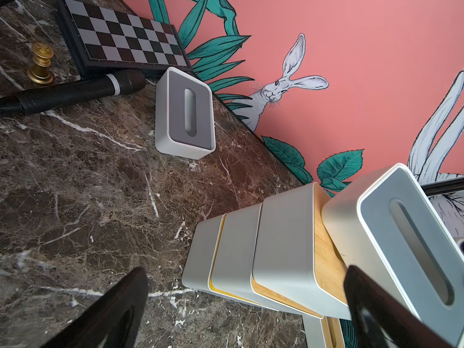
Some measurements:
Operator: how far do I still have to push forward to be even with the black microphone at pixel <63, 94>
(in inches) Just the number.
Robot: 11
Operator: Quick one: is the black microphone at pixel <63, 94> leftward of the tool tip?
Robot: Yep.
